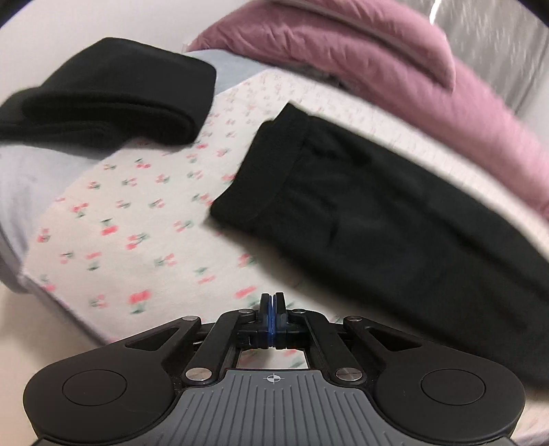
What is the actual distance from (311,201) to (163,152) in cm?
16.2

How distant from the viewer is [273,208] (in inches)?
8.12

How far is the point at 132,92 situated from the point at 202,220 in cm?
16.5

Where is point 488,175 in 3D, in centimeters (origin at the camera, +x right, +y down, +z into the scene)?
(64.7, -18.6, 55.8)

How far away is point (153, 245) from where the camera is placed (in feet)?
0.57

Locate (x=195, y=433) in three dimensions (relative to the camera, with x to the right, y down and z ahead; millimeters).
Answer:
(-16, 39, 37)

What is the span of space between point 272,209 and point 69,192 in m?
0.19

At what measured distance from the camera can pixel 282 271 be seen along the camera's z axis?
189 millimetres

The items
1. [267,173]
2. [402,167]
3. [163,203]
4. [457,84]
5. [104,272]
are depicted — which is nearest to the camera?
[104,272]

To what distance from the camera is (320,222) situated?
0.696ft

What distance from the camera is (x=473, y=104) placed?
48.8 centimetres

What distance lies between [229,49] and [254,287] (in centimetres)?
67.9

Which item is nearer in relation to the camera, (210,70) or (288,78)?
(210,70)

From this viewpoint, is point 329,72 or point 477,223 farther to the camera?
point 329,72

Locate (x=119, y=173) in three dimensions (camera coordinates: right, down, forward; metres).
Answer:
(-0.148, -0.060, 0.206)

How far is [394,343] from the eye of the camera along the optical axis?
72mm

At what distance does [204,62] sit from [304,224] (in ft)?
1.21

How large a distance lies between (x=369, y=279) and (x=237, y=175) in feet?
0.47

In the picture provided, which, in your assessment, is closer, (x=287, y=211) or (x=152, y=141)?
(x=287, y=211)

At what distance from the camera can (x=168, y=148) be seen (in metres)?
0.25

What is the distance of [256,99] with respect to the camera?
390 mm

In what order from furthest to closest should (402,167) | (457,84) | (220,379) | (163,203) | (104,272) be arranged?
(457,84) → (402,167) → (163,203) → (104,272) → (220,379)

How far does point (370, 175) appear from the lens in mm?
271
